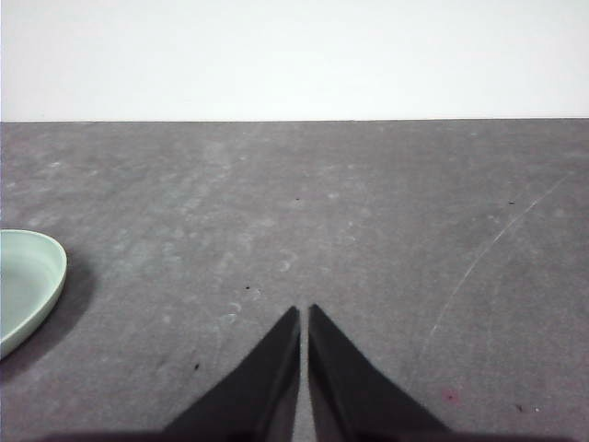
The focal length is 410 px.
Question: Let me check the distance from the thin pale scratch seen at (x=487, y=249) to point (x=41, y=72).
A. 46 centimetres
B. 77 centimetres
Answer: B

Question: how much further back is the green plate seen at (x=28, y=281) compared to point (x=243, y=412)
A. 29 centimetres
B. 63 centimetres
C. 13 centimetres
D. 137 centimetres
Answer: A

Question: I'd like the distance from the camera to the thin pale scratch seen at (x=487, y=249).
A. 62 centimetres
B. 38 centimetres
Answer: B

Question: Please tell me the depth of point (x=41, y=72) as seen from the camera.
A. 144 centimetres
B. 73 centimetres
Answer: B

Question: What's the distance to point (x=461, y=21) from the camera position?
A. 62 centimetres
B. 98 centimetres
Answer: A

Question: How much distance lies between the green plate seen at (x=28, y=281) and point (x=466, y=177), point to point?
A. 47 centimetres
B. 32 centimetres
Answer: A

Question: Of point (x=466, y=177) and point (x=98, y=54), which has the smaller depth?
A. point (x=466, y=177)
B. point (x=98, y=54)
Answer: A

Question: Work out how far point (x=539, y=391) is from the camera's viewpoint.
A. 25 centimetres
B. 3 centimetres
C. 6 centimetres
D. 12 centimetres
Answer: A

